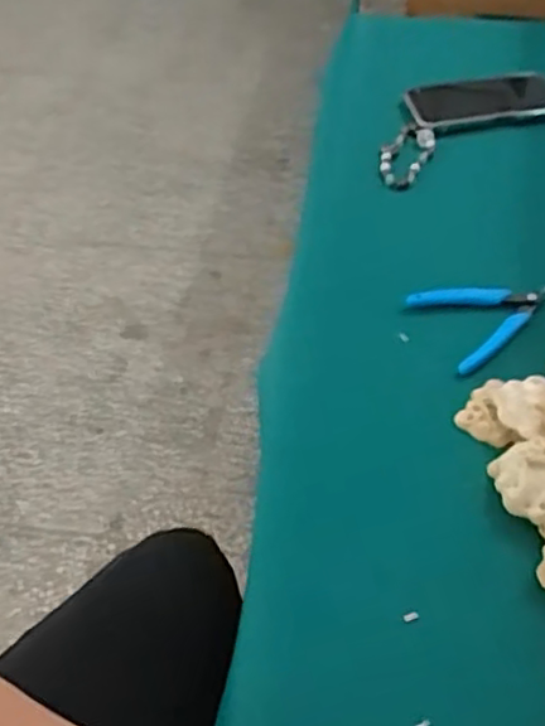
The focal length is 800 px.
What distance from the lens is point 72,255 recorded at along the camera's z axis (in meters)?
1.899

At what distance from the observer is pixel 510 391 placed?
24.23 inches

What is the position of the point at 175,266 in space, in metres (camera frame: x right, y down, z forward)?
(-0.221, -0.221, 1.849)

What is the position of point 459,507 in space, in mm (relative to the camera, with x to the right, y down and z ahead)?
(133, 102, 565)

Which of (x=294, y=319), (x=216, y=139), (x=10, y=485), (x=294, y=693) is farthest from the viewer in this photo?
(x=216, y=139)

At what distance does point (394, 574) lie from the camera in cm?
53.9

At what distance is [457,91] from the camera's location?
35.75 inches

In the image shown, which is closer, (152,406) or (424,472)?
(424,472)

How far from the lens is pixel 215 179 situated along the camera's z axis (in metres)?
2.061

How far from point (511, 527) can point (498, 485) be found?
2.9 cm

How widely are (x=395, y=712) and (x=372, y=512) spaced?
0.144m

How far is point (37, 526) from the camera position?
1405 mm

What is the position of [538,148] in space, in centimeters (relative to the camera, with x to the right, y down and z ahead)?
(27.3, -22.0, 84.0)

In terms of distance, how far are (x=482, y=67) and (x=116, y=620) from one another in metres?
0.716

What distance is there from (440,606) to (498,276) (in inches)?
12.28

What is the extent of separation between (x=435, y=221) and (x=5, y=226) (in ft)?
4.702

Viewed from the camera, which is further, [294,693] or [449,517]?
[449,517]

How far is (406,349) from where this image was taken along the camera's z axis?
2.168 ft

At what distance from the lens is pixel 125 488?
4.804 feet

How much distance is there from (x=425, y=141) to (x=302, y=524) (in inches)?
18.49

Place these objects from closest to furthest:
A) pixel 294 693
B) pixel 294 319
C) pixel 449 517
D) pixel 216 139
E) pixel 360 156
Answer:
pixel 294 693, pixel 449 517, pixel 294 319, pixel 360 156, pixel 216 139

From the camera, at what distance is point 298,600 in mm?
538

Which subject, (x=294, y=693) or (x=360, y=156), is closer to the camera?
(x=294, y=693)
